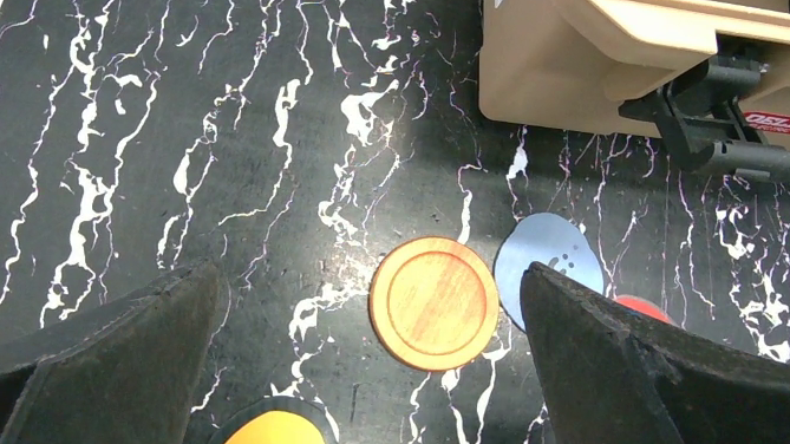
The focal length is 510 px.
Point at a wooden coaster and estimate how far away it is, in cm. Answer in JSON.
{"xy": [435, 302], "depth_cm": 34.6}
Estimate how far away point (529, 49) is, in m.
0.294
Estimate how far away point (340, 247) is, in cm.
35.0
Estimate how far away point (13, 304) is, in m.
0.309
